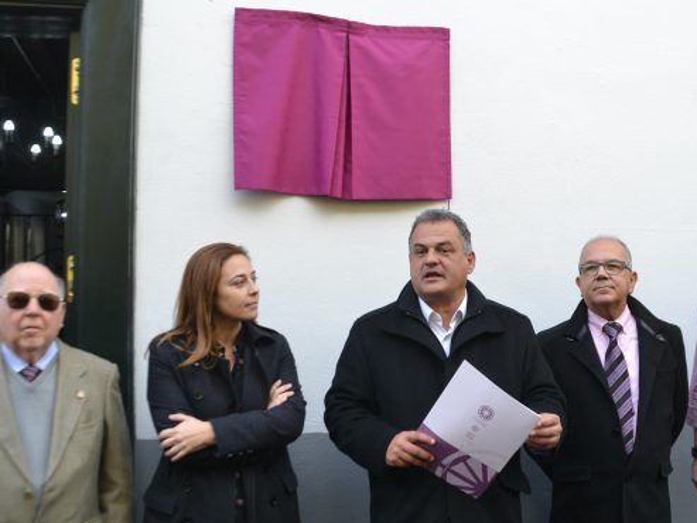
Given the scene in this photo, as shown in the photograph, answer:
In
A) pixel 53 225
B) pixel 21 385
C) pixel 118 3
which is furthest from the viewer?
pixel 53 225

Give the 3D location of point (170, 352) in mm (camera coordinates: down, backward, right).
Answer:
(316, -2663, -614)

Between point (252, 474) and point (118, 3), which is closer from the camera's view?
point (252, 474)

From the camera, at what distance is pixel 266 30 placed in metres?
3.51

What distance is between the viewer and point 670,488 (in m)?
3.71

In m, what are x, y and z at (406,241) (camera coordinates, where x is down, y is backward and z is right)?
(-0.10, -3.62, 0.28)

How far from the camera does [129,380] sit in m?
3.38

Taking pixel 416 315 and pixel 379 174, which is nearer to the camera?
pixel 416 315

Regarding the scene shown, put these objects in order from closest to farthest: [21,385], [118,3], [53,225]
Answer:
[21,385] → [118,3] → [53,225]

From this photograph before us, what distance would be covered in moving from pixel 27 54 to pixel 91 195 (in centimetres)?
330

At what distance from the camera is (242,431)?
2.54m

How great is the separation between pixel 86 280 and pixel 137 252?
24 cm

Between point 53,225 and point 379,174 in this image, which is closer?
point 379,174

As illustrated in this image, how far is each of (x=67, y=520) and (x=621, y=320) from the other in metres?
2.24

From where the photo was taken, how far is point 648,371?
3020 mm

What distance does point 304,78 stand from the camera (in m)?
3.56

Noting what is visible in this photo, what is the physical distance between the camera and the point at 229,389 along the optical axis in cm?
269

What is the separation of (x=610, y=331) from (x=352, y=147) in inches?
56.8

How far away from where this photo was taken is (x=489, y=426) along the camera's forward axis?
2419mm

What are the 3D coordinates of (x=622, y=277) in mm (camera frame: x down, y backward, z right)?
(67, -3009, 1126)

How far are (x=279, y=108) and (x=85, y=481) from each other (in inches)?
70.4

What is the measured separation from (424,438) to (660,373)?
1.20 meters

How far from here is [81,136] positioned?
3.41 m
